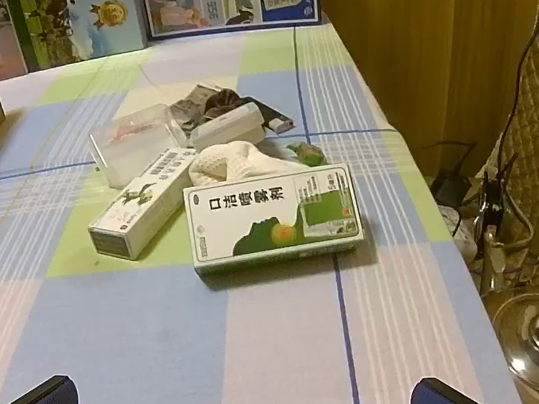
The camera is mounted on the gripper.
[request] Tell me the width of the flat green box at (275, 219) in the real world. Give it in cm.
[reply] ~5.7 centimetres.
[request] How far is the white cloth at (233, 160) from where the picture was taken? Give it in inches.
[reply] ~15.4 inches.
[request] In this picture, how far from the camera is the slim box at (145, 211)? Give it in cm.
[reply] ~38.5 centimetres.
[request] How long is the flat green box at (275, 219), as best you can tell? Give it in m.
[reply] ~0.115 metres.
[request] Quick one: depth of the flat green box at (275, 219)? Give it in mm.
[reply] ~339 millimetres.
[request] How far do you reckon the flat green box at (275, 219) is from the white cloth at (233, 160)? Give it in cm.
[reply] ~7.9 centimetres.
